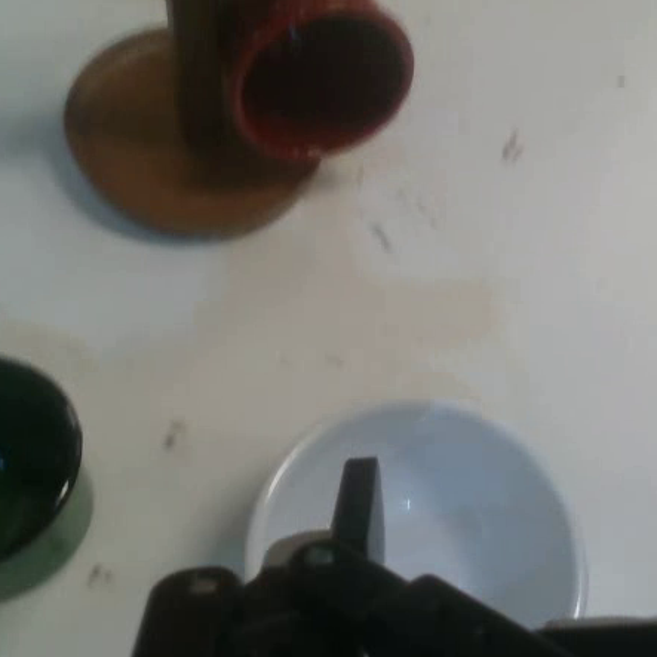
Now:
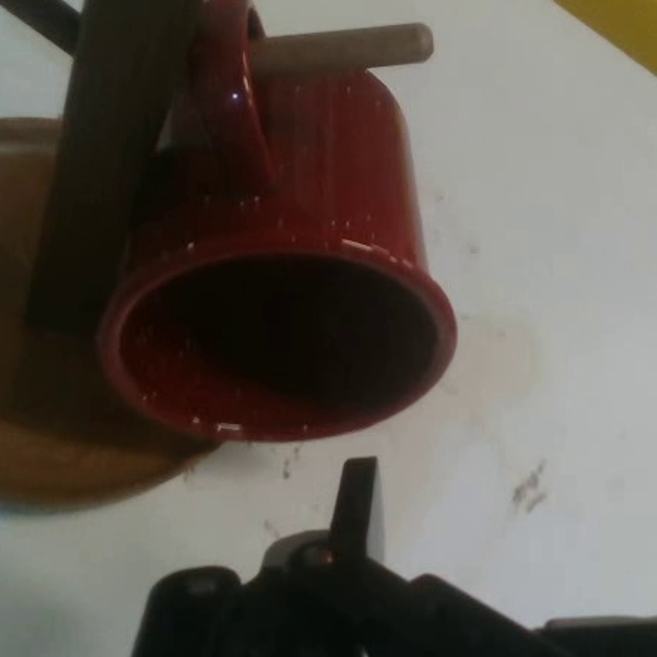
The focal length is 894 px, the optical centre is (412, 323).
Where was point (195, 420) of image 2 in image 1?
[295, 152]
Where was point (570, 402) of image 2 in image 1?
[525, 91]
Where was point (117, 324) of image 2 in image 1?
[237, 97]
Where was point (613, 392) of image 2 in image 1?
[553, 76]
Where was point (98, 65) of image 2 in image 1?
out of view
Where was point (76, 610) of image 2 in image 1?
[274, 274]
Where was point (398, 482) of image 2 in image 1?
[427, 168]
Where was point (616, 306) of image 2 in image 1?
[541, 21]
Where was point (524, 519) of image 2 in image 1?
[513, 168]
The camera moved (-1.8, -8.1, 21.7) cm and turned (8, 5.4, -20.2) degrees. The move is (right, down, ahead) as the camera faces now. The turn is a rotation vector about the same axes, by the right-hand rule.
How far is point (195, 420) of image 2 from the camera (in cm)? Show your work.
Same point in image 1: (295, 152)
Lens distortion: small
Corrected for the turn = (295, 152) rotated by (-8, -5.4, 20.2) degrees = (257, 231)
Shift in y = 231 - 420 = -189 px
Pixels from centre = 231 - 323 = -92 px
Depth = (focal length × move down - pixels from centre × move ahead) / shift = (894 × (-8.1) - (-92) × 21.7) / (-189) = (-7241.4 - (-1996.4)) / (-189) = -5245 / (-189) = 27.8 cm
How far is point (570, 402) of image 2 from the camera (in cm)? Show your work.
Same point in image 1: (525, 91)
Lens distortion: small
Corrected for the turn = (525, 91) rotated by (-8, -5.4, 20.2) degrees = (489, 256)
Shift in y = 256 - 402 = -146 px
Pixels from centre = 256 - 323 = -67 px
Depth = (focal length × move down - pixels from centre × move ahead) / shift = (894 × (-8.1) - (-67) × 21.7) / (-146) = (-7241.4 - (-1453.9)) / (-146) = -5787.5 / (-146) = 39.6 cm
